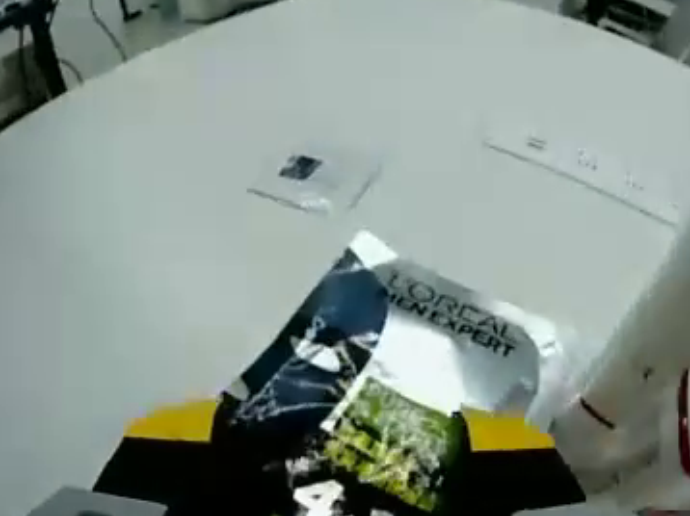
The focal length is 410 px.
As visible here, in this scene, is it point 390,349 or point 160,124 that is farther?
point 160,124

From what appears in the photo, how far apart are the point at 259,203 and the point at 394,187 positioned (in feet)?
0.266

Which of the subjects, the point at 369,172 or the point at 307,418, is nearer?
the point at 307,418

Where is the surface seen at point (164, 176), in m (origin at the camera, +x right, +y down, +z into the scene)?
(-0.122, -0.054, 0.253)

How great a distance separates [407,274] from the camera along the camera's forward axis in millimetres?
194

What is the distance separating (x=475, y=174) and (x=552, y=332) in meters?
0.120

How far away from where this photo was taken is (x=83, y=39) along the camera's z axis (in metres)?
1.307

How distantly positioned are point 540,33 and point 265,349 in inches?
23.85

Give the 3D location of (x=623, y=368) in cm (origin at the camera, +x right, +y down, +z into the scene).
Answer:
(7.8, 3.3, 9.2)

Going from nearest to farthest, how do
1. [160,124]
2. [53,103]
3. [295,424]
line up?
[295,424] < [160,124] < [53,103]

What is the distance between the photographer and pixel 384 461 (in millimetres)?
132

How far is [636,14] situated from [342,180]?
2.348m

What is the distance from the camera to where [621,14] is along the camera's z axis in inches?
59.62

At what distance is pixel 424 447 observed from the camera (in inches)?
5.32

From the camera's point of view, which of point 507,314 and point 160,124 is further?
point 160,124

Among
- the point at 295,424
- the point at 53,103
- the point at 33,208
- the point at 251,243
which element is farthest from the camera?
the point at 53,103

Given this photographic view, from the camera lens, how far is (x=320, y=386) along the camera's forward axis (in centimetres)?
15.4

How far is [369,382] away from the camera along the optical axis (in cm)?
15.5

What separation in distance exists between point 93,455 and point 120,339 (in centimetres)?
5.8

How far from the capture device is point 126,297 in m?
0.185

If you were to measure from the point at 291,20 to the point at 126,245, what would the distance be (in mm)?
443

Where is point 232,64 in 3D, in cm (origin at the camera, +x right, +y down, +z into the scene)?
(-12.0, -20.4, 38.6)

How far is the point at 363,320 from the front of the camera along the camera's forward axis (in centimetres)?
17.5
